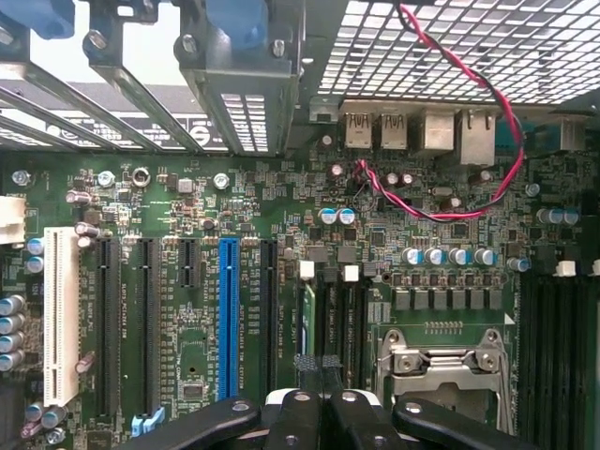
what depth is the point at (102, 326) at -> 7.3 inches.
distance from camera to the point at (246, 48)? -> 3.3 inches.
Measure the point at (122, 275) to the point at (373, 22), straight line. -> 6.5 inches.
